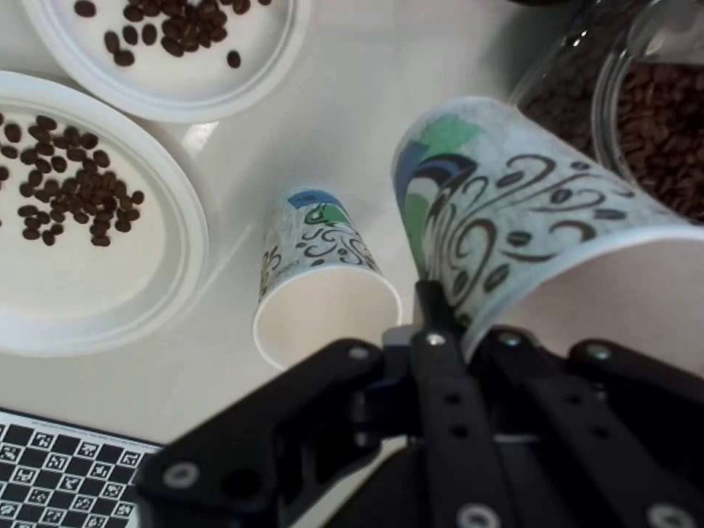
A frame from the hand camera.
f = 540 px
[INFO] proximity winner the held cup at (512, 198) vs the point at (20, 488): the held cup at (512, 198)
[INFO] foreground pick, the large plate at (22, 308) vs the standing cup at (322, 238): the standing cup
[INFO] estimated 3D distance, the standing cup at (322, 238) to the held cup at (512, 198): 180 millimeters
